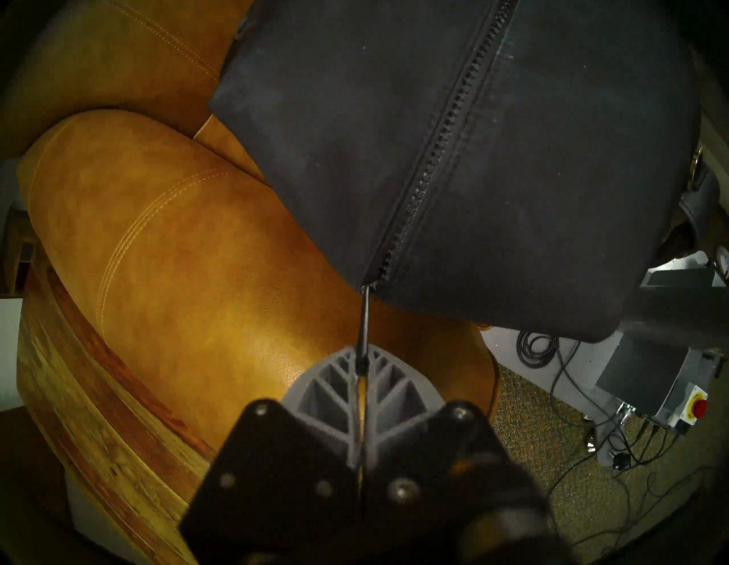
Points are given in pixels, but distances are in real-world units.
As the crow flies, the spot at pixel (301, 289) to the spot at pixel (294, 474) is 0.172 metres.
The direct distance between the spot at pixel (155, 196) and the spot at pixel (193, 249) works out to 0.078 metres.
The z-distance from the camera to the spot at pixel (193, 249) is 0.227 metres.
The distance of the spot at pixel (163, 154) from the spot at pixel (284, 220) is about 0.168 metres.
